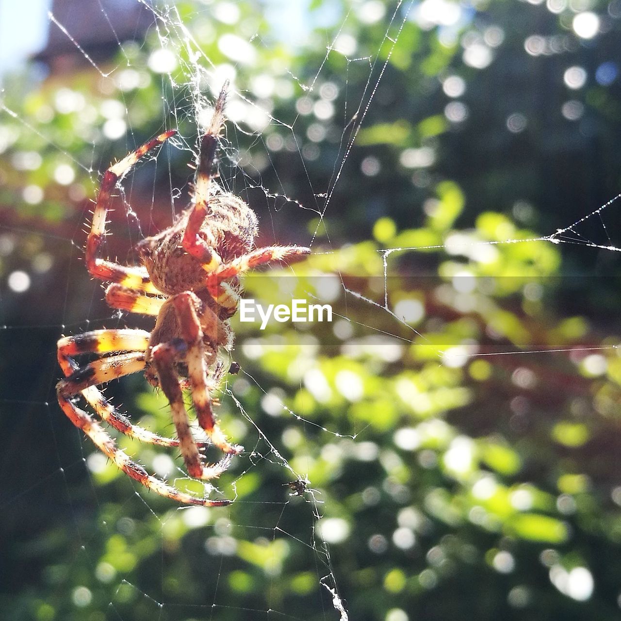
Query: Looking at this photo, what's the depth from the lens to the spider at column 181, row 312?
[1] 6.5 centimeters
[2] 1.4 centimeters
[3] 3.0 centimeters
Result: [1] 6.5 centimeters
